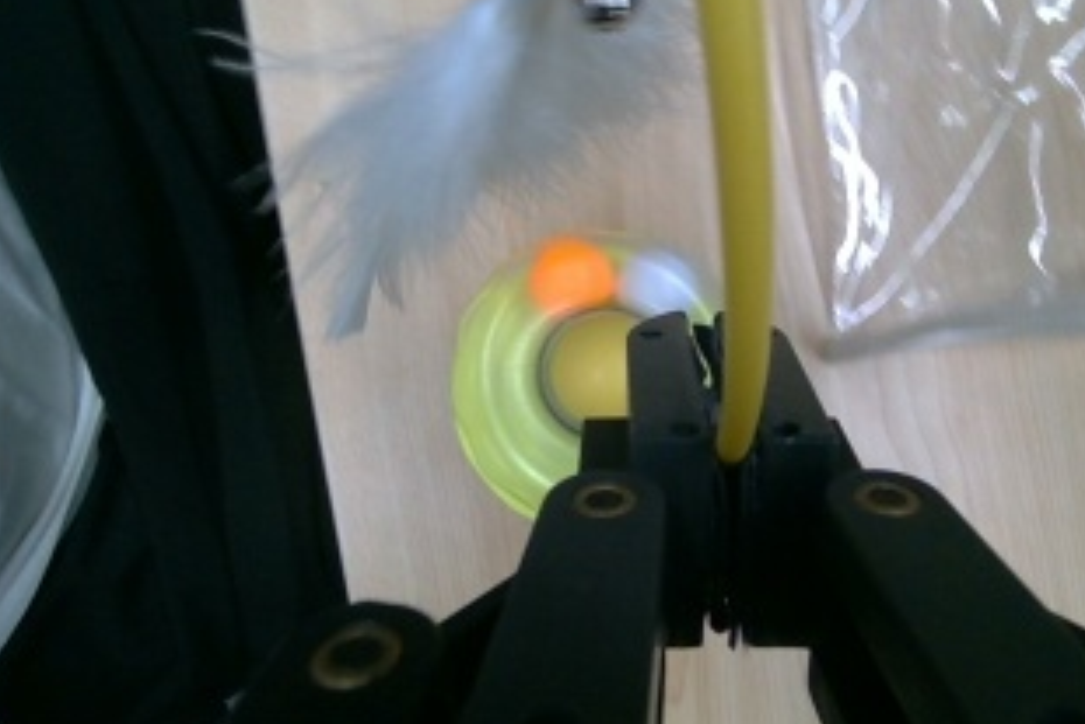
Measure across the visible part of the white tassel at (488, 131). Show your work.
Actual size ≈ 7.7 cm
Edge pixels: (407, 49), (548, 191)
Apparent size = √((548 - 407)² + (191 - 49)²) = 200 px
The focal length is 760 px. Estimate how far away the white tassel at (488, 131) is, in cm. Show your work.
Distance = focal length × actual size / apparent size = 760 × 7.7 / 200 = 29.3 cm
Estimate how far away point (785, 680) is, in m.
0.323
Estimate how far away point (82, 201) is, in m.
0.330
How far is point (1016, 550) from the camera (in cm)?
33.8
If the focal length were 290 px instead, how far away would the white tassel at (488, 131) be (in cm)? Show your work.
Distance = focal length × actual size / apparent size = 290 × 7.7 / 200 = 11.2 cm
